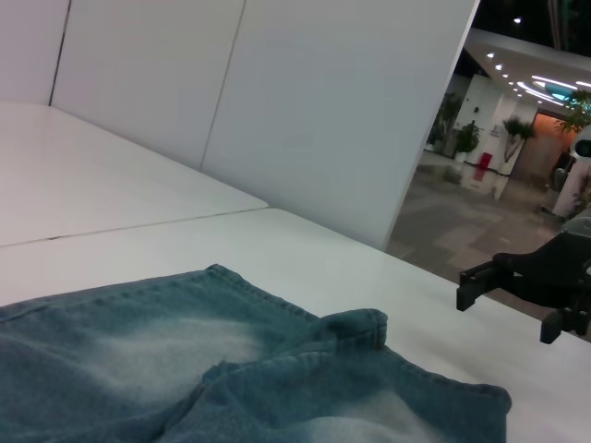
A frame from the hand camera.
How far is the white wall panels seen at (324, 111) from me, looking through this camera? Round it.
Answer:
96 centimeters
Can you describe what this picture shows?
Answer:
A faded blue garment lies on a white surface beside tall white panels, with part of a black gripper at the right and an indoor hall in the background.
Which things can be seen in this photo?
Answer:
A pair of jeans or similar denim garment, a white table, white panels, a black gripper, potted plants and ceiling lights.
So how far away from us is the spot at (98, 93) in this picture? Round it.
Answer:
118 centimeters
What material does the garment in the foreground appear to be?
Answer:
It looks like it is made of denim.
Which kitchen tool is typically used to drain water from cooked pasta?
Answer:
A colander
What's nearer the camera in this picture, the white table seen at (305, 250) or the lit lobby seen at (503, 176)?
Answer:
The white table
